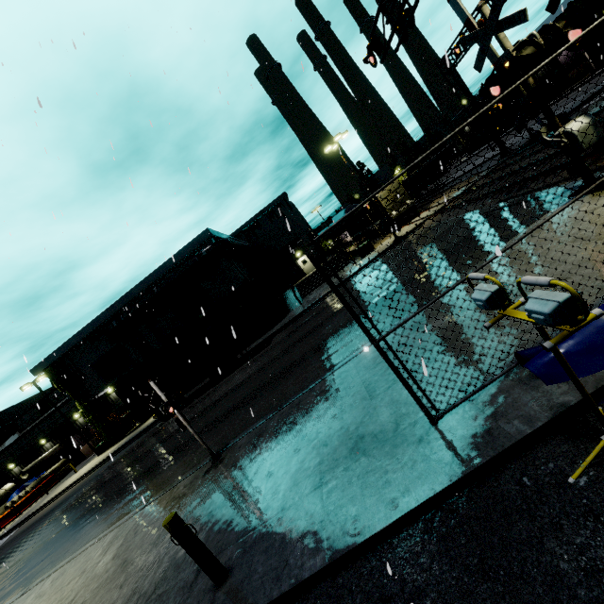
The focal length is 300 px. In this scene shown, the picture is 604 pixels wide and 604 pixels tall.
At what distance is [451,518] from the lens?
311 centimetres

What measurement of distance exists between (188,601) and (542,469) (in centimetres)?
501

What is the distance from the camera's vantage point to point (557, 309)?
2.03 m

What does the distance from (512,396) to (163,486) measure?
11135 millimetres

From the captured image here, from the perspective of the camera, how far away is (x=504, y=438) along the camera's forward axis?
3320mm

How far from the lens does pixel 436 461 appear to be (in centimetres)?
365

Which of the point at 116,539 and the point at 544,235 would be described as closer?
the point at 544,235

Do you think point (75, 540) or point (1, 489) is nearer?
point (75, 540)

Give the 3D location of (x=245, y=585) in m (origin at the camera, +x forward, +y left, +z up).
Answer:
(3.92, 0.73, -3.68)

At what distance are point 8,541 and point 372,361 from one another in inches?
1335

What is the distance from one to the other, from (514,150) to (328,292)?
58.3ft

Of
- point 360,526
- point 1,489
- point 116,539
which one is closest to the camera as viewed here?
point 360,526

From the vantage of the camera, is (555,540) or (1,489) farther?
(1,489)

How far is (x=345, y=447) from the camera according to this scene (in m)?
5.04

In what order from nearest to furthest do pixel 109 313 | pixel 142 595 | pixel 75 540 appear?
pixel 142 595 → pixel 75 540 → pixel 109 313

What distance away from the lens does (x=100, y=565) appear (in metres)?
7.43

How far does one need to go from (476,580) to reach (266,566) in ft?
8.69

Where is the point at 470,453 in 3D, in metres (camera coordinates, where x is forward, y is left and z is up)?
(3.43, -1.92, -1.72)

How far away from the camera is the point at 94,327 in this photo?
28.1 meters

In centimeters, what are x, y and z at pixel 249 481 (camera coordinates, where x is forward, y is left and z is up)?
(618, 107, -368)

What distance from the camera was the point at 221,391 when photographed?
18.7 metres

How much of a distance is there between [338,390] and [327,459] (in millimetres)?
2162

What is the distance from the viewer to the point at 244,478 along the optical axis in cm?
645
